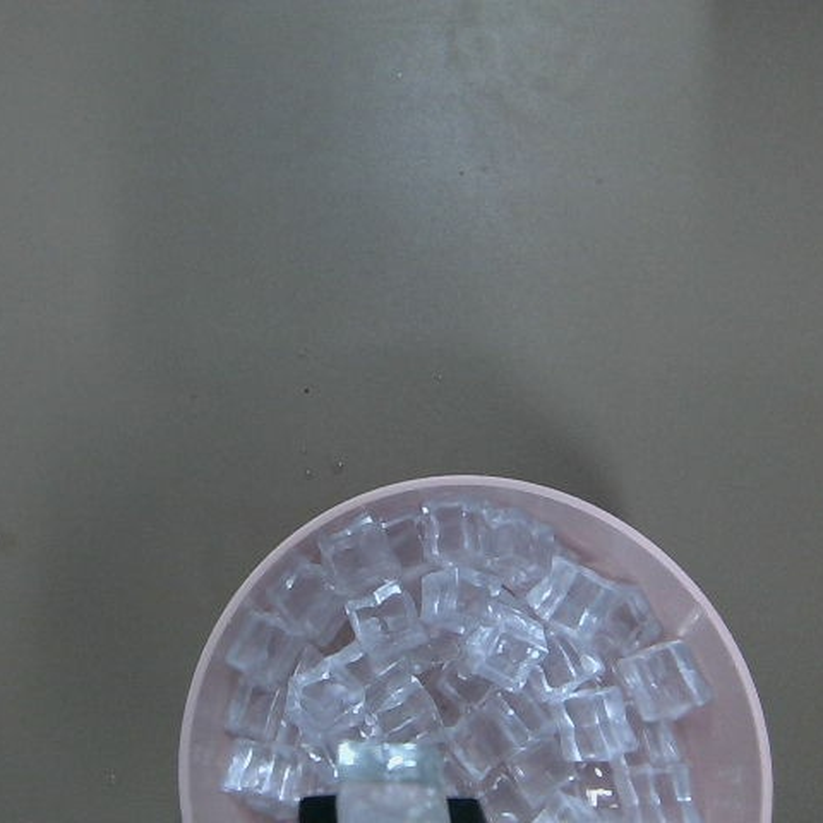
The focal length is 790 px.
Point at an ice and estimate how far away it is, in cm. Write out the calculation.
Pixel: (660, 678)
Opposite edges: (646, 648), (681, 716)
Apparent span = √((681 − 646)² + (716 − 648)²) = 76 px
Physical span ≈ 2.7 cm
Distance from the camera = focal length × physical span ÷ apparent span = 790 × 2.7 ÷ 76 = 28.1 cm
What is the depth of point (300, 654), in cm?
31.1
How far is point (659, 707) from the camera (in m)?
0.30
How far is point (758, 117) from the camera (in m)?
0.38
